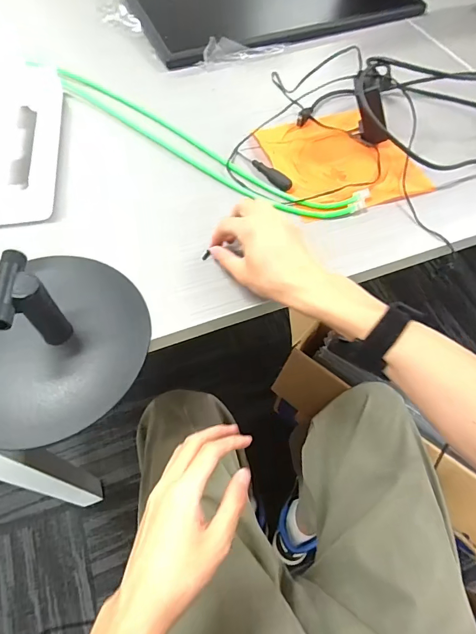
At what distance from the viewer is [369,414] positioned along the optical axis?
1.904 ft

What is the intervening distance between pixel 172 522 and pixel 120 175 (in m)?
0.44

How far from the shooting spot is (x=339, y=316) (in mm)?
344

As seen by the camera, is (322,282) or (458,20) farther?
(458,20)

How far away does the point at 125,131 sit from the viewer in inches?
22.84

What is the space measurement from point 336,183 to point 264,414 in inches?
30.15

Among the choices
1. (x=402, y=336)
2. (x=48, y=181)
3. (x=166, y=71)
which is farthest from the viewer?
(x=166, y=71)

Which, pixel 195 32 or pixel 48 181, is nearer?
pixel 48 181

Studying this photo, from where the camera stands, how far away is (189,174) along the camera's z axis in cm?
54.6

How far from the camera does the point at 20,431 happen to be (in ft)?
1.12

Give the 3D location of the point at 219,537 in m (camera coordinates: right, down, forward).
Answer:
(-0.014, 0.169, 0.304)

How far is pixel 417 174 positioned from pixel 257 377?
0.75 m

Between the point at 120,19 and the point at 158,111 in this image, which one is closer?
the point at 158,111

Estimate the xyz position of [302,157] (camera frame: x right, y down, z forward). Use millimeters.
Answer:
(92, -227, 566)

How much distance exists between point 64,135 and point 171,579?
56.9 centimetres

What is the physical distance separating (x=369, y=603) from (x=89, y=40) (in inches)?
38.37

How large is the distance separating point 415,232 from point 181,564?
0.45 meters

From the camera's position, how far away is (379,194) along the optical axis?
0.52 m

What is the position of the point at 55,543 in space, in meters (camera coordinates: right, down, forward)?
(-0.440, 0.550, 0.962)

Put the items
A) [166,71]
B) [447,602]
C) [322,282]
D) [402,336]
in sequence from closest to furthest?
[402,336]
[322,282]
[447,602]
[166,71]

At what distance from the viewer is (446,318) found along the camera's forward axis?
1.31 meters

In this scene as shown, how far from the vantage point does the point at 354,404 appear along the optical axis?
600 millimetres

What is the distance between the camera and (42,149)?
551 millimetres
